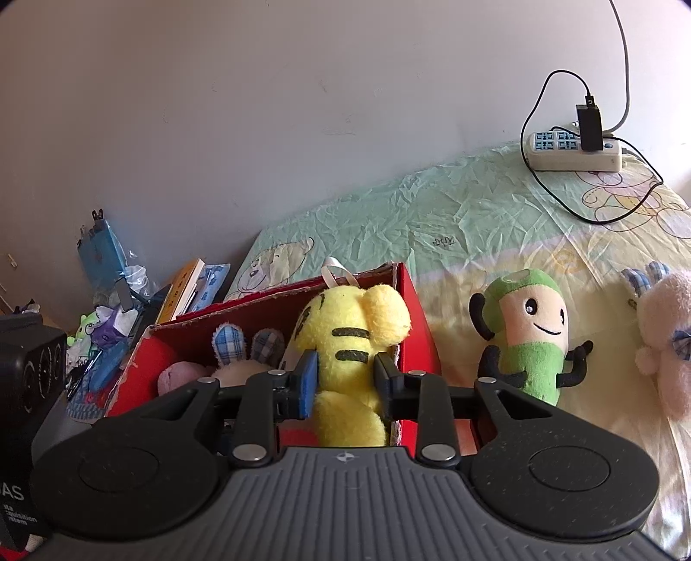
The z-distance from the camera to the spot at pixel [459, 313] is 322 millimeters.
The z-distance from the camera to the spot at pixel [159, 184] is 658 millimeters.
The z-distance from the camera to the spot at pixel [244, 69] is 480 millimeters.
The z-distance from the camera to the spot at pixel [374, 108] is 521 millimeters.
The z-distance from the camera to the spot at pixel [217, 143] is 587 millimeters.
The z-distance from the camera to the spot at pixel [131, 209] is 708 millimeters.
